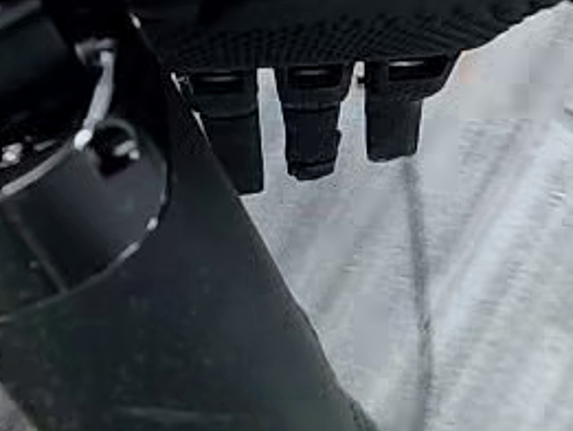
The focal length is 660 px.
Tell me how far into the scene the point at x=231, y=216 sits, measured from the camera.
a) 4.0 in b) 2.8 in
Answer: b) 2.8 in
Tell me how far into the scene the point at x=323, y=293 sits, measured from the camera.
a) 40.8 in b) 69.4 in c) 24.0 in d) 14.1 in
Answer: c) 24.0 in
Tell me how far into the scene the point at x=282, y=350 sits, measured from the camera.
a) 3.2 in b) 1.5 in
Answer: a) 3.2 in
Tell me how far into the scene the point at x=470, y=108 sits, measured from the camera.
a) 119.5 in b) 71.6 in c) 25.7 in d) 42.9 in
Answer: c) 25.7 in
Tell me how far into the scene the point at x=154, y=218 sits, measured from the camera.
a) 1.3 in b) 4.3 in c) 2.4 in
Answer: c) 2.4 in
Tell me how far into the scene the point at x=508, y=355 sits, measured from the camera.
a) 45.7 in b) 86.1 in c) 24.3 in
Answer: c) 24.3 in
